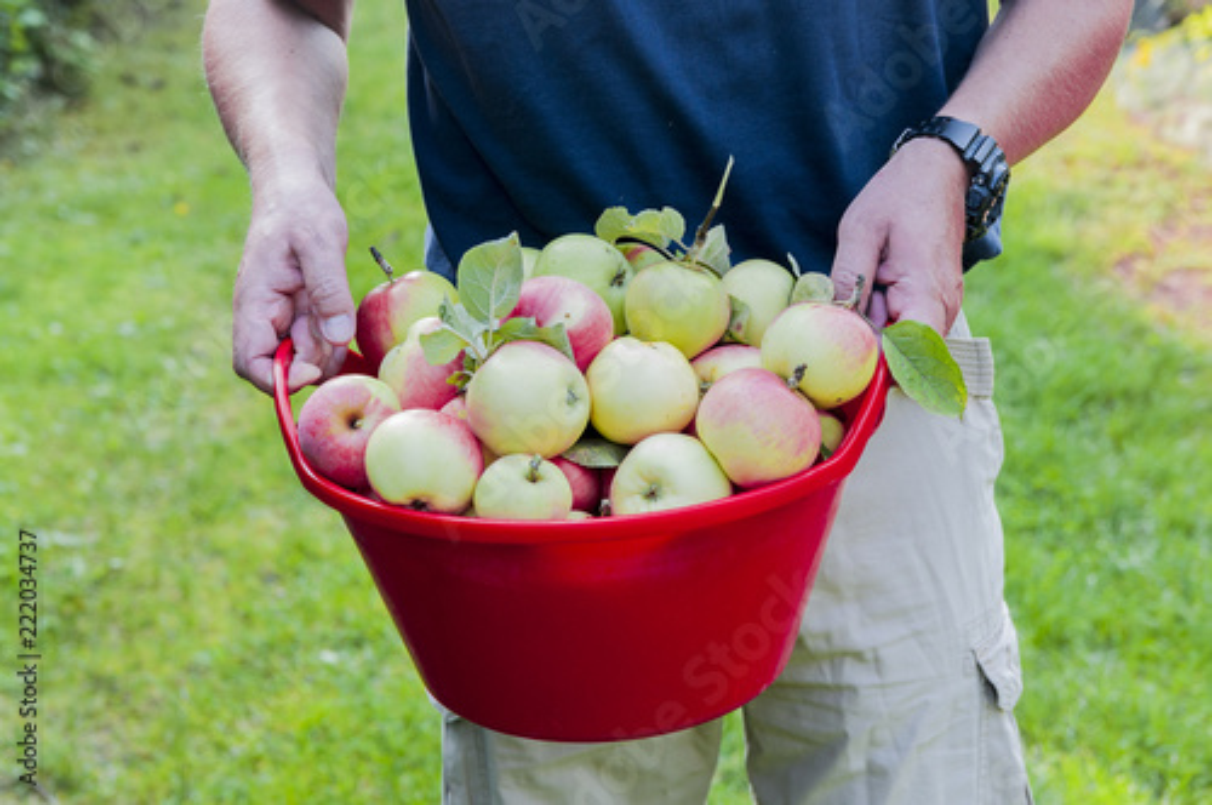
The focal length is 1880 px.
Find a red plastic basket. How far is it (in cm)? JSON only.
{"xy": [599, 597], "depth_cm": 104.9}
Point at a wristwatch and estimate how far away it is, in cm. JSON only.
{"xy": [975, 163], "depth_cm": 123.7}
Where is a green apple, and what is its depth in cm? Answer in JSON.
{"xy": [757, 427], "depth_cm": 106.8}
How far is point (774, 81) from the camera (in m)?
1.291
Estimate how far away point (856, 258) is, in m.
1.186
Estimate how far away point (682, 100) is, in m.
1.280
